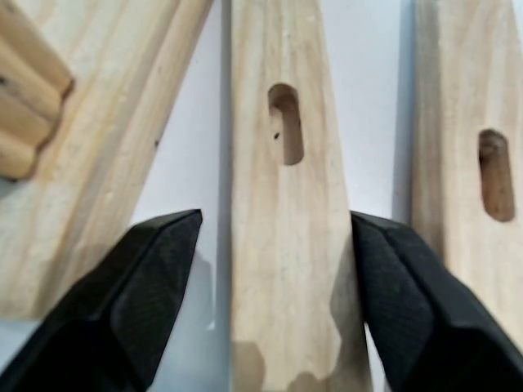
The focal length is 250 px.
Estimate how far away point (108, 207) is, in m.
0.092
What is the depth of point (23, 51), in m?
0.073
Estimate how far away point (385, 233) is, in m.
0.072
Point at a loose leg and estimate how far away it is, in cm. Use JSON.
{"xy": [282, 327], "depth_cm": 7.6}
